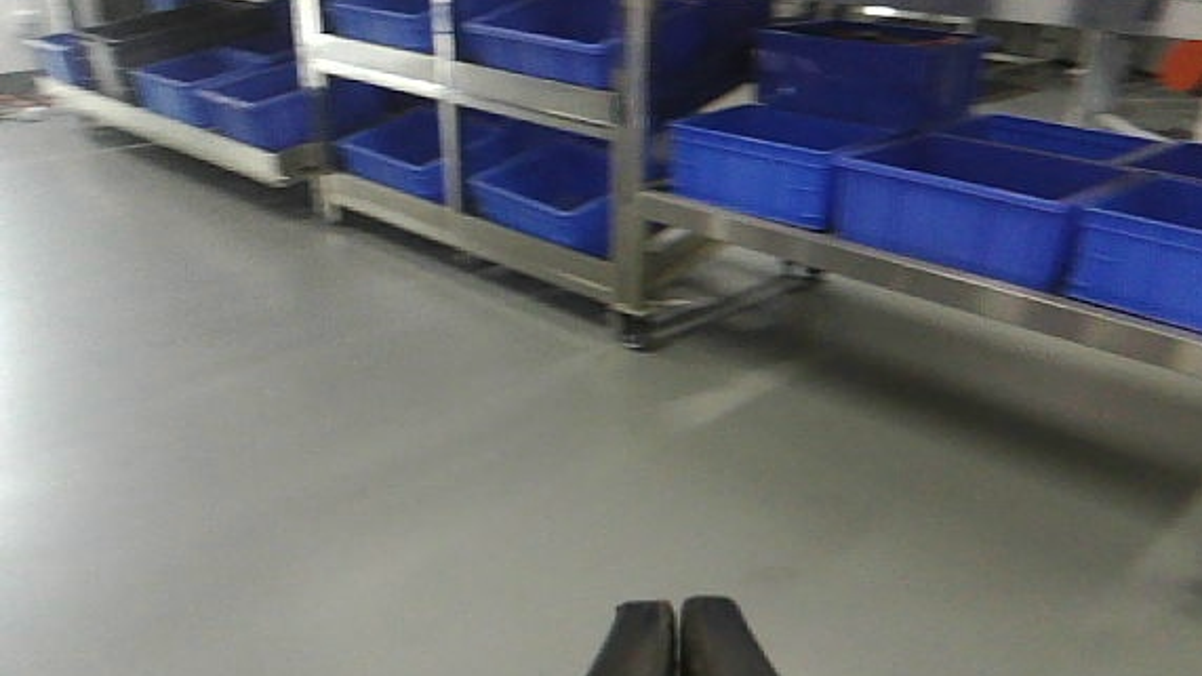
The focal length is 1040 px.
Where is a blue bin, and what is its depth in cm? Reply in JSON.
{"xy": [965, 205], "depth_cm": 192.1}
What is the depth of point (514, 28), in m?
2.698
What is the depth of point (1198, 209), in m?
1.976
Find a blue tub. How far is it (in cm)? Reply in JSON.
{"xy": [750, 158], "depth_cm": 220.0}
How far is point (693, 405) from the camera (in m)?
2.283
